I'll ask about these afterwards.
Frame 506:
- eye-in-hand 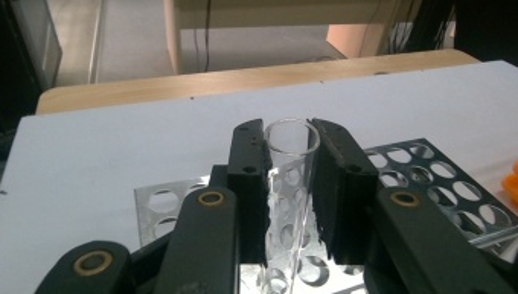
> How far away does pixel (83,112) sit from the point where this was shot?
40 cm.
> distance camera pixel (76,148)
35 cm.
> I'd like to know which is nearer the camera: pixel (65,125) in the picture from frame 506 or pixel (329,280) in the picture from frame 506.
Pixel (329,280) in the picture from frame 506.
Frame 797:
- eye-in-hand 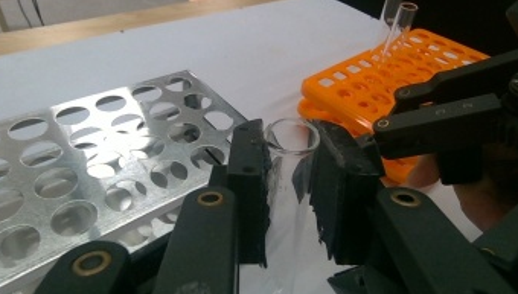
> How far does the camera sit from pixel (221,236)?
6 cm.
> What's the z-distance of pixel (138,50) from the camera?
39 cm.
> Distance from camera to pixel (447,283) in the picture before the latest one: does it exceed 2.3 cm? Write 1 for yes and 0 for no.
1
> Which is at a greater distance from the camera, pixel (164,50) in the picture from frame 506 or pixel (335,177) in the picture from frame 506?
Pixel (164,50) in the picture from frame 506.
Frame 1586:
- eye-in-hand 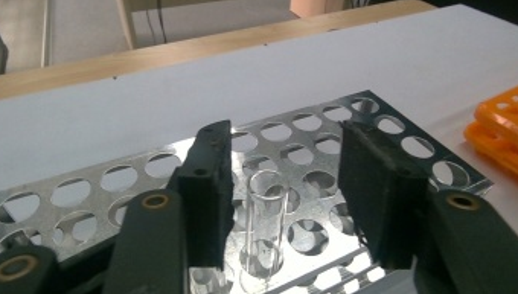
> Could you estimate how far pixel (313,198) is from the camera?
17 cm.
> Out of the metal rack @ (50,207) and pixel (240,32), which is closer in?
The metal rack @ (50,207).
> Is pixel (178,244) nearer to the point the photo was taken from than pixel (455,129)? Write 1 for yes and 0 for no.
1
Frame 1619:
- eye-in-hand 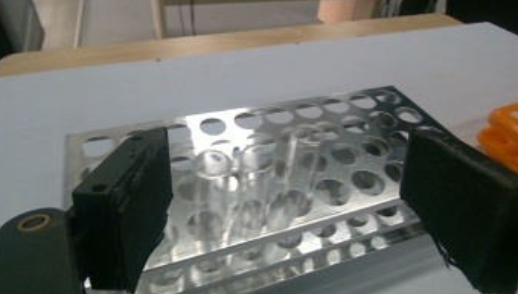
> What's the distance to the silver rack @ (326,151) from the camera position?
20 cm.
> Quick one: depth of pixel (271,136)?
21 cm.
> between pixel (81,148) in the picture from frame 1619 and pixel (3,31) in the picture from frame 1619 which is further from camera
Pixel (3,31) in the picture from frame 1619.
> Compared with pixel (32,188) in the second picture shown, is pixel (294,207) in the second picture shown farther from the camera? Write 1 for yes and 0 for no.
0
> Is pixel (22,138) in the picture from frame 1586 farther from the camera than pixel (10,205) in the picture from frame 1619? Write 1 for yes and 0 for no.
1
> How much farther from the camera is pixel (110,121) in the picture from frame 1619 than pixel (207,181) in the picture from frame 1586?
24 cm.
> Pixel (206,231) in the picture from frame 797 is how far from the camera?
6 cm.
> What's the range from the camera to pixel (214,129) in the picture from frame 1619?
22 cm.
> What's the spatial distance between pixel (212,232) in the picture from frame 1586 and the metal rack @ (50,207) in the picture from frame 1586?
11 cm.
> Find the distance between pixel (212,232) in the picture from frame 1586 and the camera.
8 cm.
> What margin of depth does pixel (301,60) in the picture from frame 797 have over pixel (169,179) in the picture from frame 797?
26 cm.
